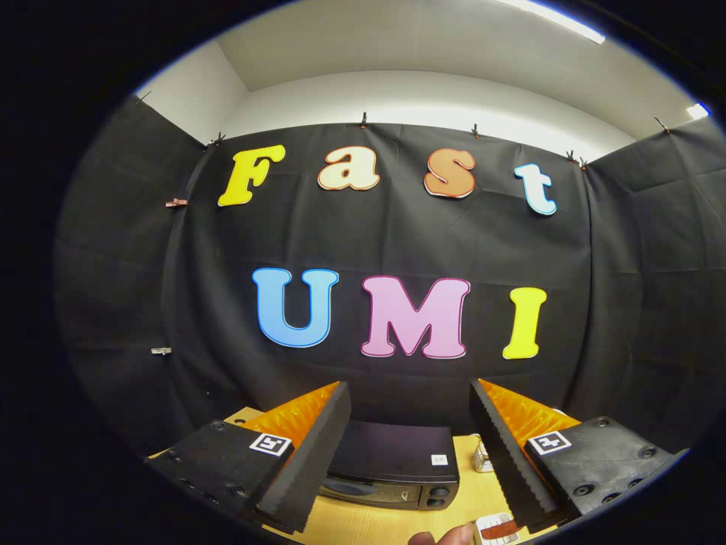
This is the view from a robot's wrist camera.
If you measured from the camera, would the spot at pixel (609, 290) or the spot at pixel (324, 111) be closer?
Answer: the spot at pixel (609, 290)
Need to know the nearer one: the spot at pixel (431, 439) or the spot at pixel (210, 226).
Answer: the spot at pixel (431, 439)
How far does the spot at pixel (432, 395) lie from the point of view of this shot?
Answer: 72.4 centimeters
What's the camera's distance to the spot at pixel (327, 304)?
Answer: 82.4 centimeters
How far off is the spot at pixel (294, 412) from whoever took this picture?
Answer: 9.8 centimeters
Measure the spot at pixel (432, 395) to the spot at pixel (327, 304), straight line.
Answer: 50.9 centimeters
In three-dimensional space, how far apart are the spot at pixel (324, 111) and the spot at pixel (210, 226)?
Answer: 86.4 centimeters
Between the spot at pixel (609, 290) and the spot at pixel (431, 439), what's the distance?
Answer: 95.3 centimeters
